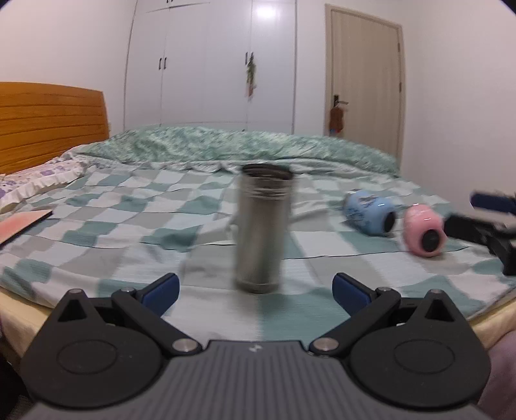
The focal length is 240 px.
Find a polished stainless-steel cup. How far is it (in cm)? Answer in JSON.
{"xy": [266, 185], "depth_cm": 23.5}
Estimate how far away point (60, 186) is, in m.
0.74
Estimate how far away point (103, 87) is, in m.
1.61
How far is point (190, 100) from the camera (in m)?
2.05
